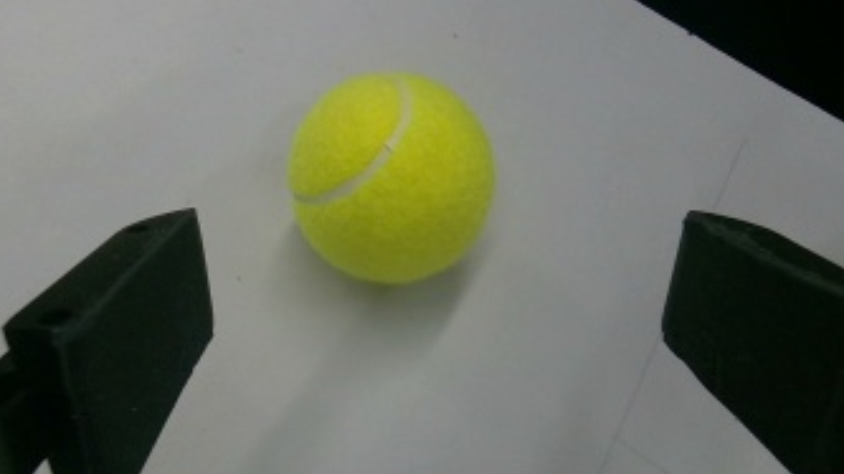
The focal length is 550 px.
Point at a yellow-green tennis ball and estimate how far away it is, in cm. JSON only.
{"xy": [389, 176], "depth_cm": 15.0}
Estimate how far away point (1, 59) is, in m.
0.210
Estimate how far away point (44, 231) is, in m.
0.180
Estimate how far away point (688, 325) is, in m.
0.092
